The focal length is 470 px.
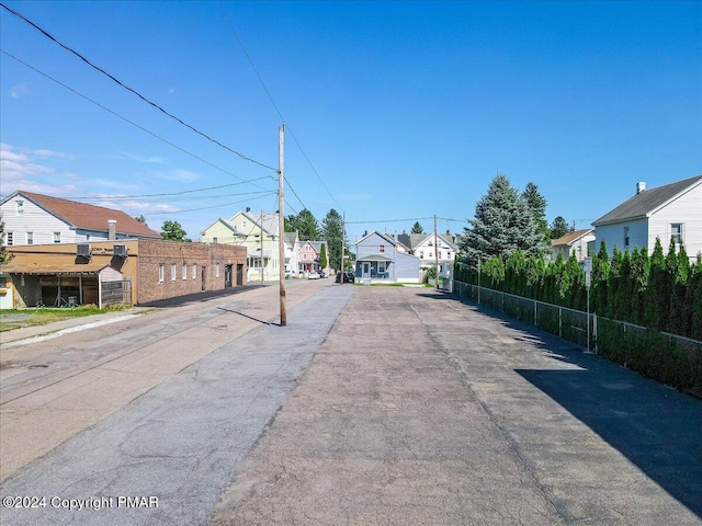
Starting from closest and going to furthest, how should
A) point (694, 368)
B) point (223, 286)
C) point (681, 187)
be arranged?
point (694, 368) < point (681, 187) < point (223, 286)

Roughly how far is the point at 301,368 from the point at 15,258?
83.3ft

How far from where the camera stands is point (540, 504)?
4656mm

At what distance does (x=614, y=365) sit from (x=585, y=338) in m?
2.63

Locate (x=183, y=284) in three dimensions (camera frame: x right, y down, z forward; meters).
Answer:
(-12.90, 1.65, 36.38)

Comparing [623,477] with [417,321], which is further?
[417,321]

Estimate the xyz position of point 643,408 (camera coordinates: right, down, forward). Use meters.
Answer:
(4.93, 2.45, 7.95)

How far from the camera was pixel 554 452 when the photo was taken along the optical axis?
6023 millimetres

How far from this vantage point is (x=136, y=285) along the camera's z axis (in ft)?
94.8

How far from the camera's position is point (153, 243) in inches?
1219

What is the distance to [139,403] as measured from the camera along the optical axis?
8.45 meters

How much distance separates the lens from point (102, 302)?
26.2 metres

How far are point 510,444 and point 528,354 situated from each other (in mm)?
7097

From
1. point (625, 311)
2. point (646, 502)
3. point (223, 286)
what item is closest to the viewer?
point (646, 502)

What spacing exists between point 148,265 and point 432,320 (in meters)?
19.1

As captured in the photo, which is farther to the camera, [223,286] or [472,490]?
[223,286]

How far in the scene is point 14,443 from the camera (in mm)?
6637

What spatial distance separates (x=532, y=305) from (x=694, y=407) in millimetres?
11458

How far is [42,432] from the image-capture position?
7.07 metres

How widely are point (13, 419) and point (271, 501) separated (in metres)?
5.61

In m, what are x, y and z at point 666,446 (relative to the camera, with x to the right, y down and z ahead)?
(4.14, 2.41, 6.19)

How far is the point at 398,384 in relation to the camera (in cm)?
966
